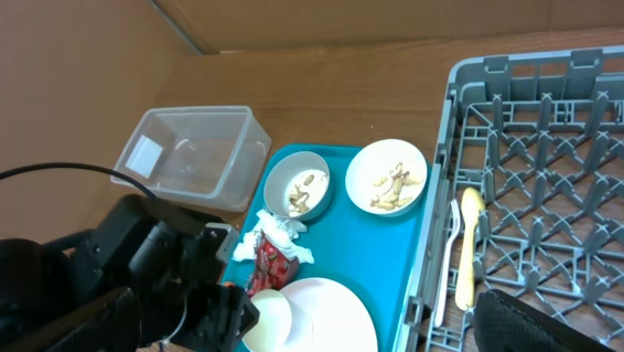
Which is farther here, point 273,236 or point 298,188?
point 298,188

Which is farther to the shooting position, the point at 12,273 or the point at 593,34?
the point at 593,34

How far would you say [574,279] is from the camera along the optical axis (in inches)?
15.55

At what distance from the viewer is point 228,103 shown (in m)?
0.844

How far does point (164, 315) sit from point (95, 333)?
0.876 feet

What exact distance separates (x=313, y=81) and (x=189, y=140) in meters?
0.329

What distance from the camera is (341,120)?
67.0 cm

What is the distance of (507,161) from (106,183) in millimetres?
905

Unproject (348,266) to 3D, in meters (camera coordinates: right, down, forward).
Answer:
(0.054, 0.133, 0.528)

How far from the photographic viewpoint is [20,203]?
76.5cm

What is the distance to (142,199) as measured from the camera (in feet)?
0.934

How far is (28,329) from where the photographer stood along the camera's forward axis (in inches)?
8.66

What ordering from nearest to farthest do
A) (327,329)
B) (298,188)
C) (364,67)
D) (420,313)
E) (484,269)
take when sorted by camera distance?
(420,313) → (484,269) → (327,329) → (298,188) → (364,67)

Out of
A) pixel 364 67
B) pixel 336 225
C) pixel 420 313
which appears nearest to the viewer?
pixel 420 313

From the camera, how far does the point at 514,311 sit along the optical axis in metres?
0.079

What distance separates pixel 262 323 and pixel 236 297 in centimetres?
9.3

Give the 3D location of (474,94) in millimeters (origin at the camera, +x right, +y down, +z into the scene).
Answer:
(233, -117, 515)

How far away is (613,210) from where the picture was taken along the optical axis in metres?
0.413

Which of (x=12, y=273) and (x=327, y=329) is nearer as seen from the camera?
(x=12, y=273)

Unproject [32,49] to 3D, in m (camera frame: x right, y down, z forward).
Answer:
(-0.591, -0.268, 0.739)

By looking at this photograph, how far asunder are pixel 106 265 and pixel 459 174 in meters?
0.440

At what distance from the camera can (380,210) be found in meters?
0.536

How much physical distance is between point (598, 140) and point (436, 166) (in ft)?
0.580
